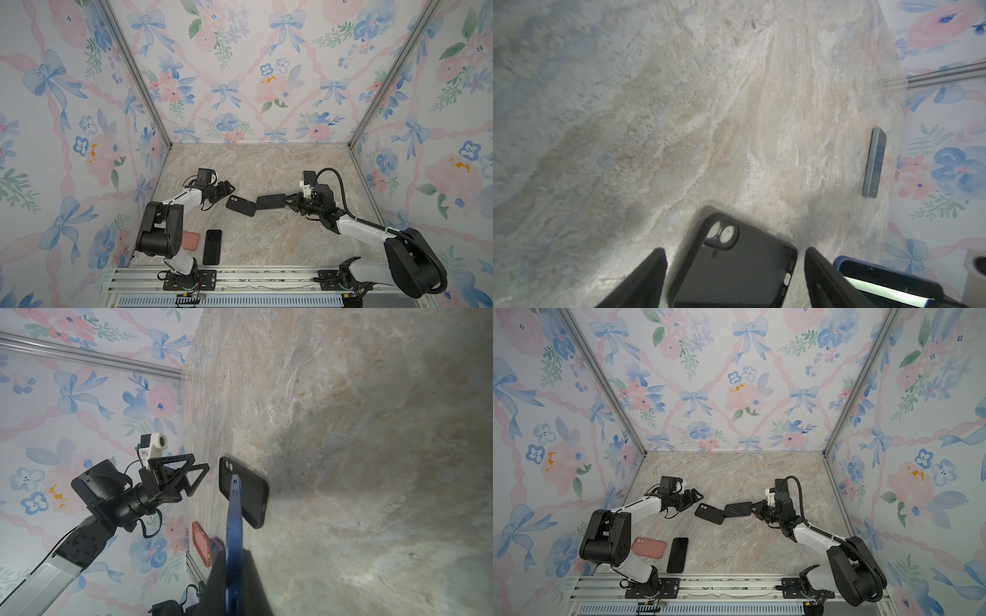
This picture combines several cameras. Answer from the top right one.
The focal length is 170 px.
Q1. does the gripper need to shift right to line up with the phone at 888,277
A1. yes

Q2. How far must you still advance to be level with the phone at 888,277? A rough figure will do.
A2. 5 centimetres

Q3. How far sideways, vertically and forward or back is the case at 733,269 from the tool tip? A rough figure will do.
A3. right 0 centimetres, then down 7 centimetres, then forward 4 centimetres

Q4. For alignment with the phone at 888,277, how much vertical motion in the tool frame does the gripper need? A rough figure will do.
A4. down 11 centimetres

